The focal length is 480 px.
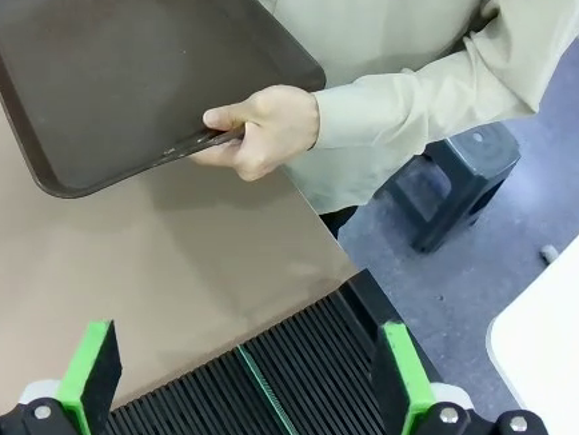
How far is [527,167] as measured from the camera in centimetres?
188.2

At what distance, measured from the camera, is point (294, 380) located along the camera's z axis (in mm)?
498

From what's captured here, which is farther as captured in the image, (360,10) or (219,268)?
(219,268)

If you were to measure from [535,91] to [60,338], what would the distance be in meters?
0.574

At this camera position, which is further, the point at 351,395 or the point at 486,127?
the point at 486,127

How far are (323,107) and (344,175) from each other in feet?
0.867

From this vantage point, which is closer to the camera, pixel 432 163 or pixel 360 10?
pixel 360 10

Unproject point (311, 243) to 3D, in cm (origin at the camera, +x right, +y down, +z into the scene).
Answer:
(2.8, 3.2, 59.3)

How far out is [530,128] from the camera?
6.554ft

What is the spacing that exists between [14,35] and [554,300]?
0.784 metres

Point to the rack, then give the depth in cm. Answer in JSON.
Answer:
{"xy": [214, 420], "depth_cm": 46.4}

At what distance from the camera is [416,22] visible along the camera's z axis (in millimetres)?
459

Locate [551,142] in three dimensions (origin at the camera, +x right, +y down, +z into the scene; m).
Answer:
(1.236, -0.336, 1.994)

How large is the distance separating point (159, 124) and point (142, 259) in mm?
190

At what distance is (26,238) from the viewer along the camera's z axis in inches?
20.82

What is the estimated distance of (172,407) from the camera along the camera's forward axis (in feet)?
1.515

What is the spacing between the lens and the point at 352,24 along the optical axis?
0.486 meters

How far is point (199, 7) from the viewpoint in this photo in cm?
52.2
